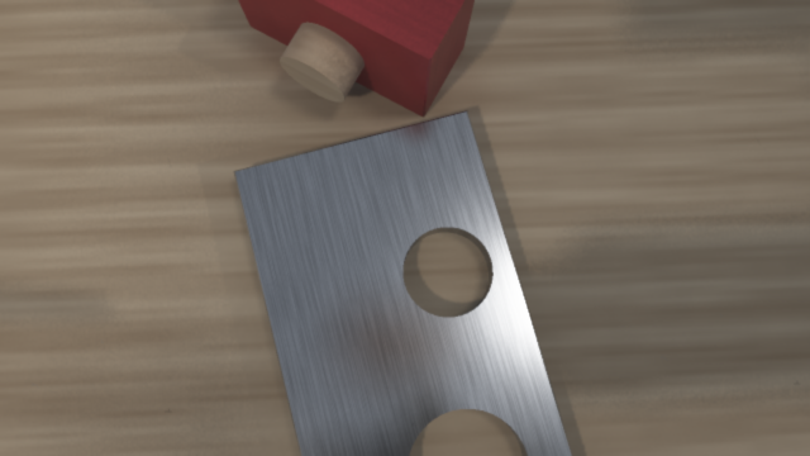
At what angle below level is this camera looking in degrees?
80 deg.
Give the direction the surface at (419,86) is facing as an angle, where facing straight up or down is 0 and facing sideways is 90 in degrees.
90 deg.
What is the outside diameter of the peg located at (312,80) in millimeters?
21 mm.
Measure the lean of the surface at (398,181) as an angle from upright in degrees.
90 deg.
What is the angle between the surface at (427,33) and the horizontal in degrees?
0 deg.
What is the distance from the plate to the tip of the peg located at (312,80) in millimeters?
12 mm.
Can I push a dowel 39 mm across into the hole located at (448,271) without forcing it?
No.
